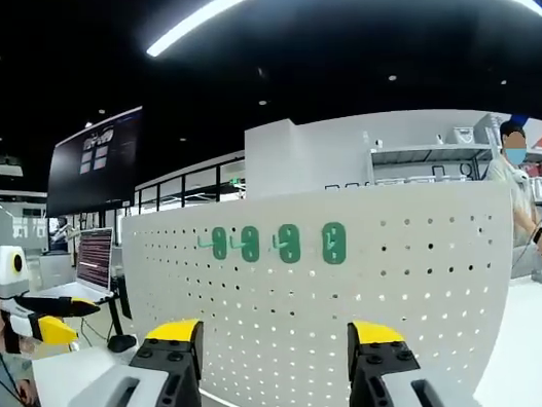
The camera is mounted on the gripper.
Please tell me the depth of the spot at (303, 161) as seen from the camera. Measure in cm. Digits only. 289.6
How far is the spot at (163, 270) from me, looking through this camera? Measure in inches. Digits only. 13.8
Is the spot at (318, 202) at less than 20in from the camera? Yes.
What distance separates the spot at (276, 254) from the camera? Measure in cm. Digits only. 25.0
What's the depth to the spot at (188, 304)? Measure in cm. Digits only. 31.5
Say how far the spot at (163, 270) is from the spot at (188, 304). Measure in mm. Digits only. 84
